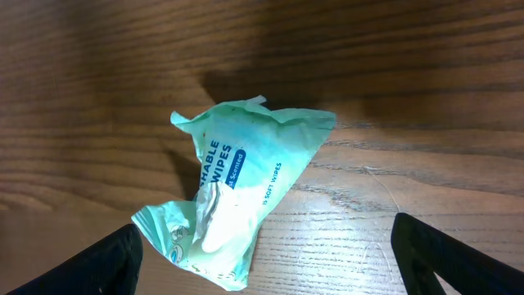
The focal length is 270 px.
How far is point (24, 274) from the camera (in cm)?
26.8
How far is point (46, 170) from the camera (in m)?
0.23
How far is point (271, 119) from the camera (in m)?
0.12
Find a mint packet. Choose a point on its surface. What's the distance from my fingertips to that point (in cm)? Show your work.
Where the fingertips would meet: at (258, 243), depth ≈ 9.5 cm
Mint packet: at (257, 142), depth ≈ 12.0 cm
Ahead = object depth - fingertip depth = 12.0 - 9.5 = 2.5 cm
Right of the fingertips ≈ -0.1 cm
Down from the fingertips ≈ -3.6 cm
Straight-line distance = √(ahead² + right² + down²) = √(2.5² + (-0.1)² + (-3.6)²) = 4.4 cm
